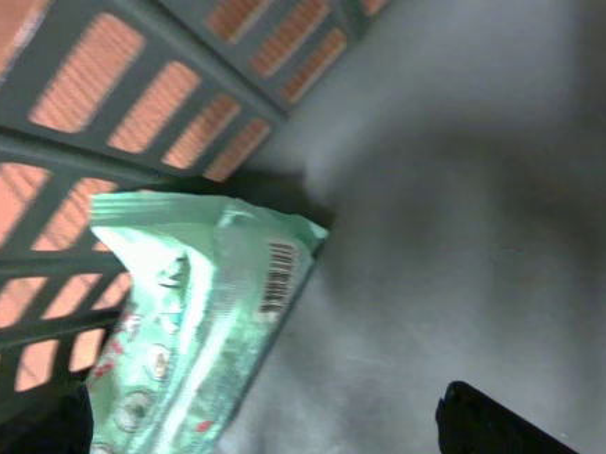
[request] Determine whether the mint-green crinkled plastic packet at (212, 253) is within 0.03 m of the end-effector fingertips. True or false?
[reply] False.
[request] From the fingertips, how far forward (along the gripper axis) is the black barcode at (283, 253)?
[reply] About 0.063 m.
